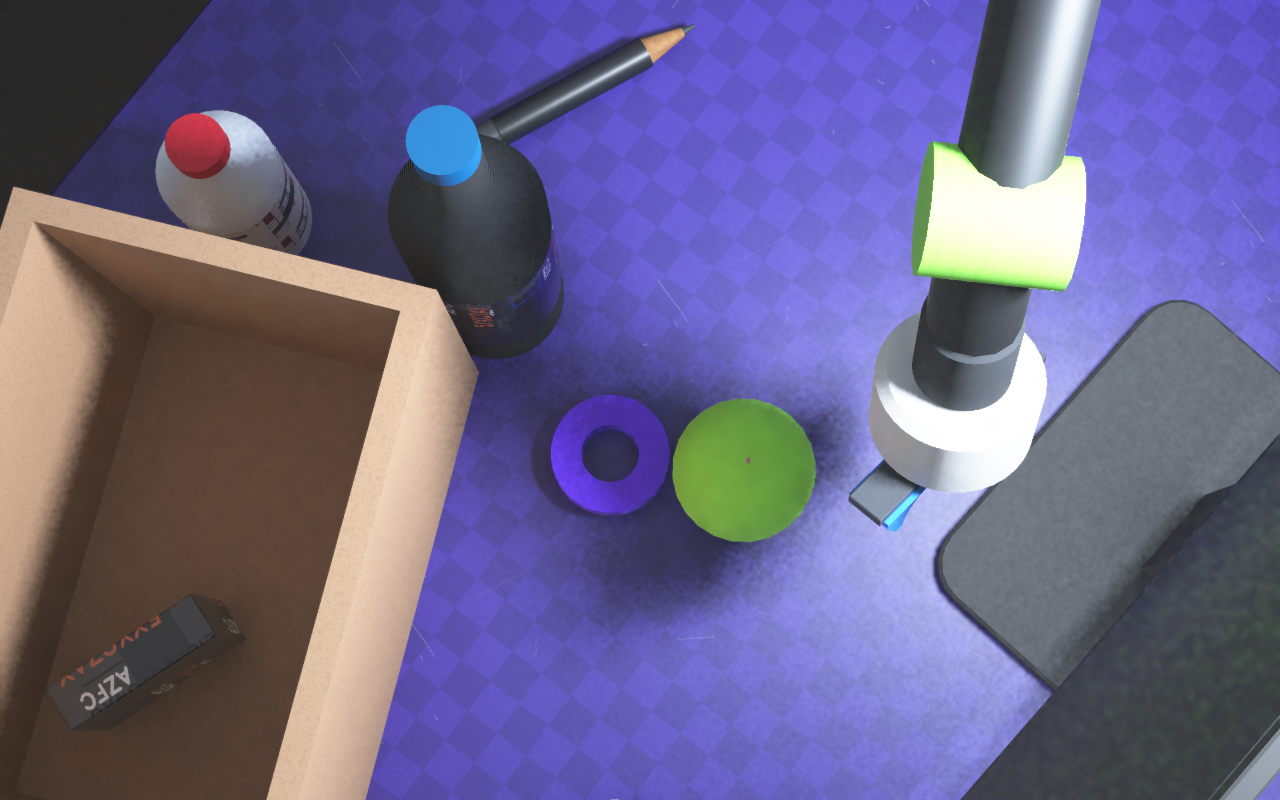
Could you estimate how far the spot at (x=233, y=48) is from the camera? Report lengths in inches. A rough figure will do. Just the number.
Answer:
43
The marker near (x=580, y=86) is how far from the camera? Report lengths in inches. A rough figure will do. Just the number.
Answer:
42
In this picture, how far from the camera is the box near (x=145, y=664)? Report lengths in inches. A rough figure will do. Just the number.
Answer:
38
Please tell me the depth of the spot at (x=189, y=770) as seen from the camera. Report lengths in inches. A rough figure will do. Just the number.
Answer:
41
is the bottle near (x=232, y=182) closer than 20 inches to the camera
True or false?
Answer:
False.
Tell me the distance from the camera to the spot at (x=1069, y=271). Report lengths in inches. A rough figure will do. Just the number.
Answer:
28
